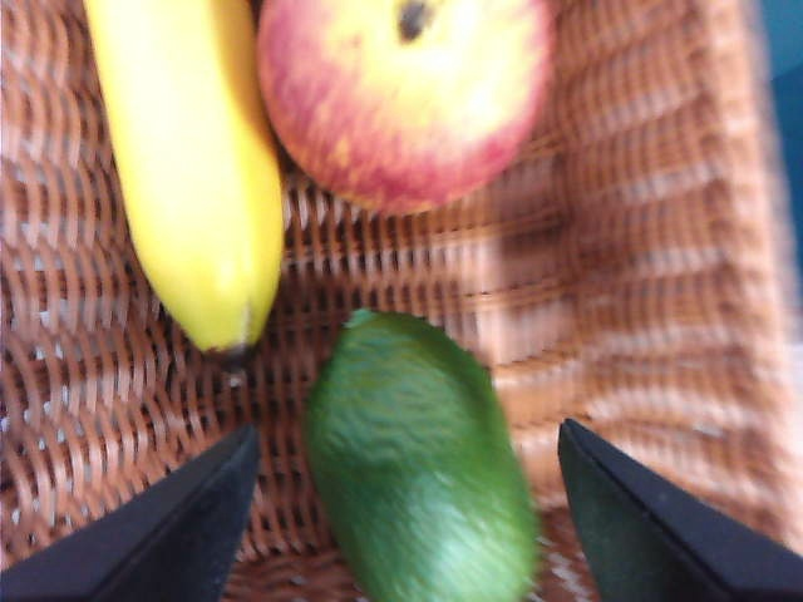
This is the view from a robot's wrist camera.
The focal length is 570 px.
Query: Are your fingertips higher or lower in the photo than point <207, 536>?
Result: The fingertips are higher in the photo.
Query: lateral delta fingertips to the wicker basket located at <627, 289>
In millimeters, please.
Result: It's 62 millimeters right.
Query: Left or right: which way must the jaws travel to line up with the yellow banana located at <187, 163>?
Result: I'm going with left.
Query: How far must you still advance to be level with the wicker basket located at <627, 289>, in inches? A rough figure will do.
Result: 2 inches along the approach axis.
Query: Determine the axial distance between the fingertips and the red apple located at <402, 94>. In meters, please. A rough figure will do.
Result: I'd say 0.02 meters.
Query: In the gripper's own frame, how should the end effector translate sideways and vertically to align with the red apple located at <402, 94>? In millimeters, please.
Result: It's 3 millimeters left and 70 millimeters up.
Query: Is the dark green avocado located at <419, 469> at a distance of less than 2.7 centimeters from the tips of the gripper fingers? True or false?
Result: true
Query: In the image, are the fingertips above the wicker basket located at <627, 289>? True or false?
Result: False.
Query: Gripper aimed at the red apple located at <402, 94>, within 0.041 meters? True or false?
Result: false
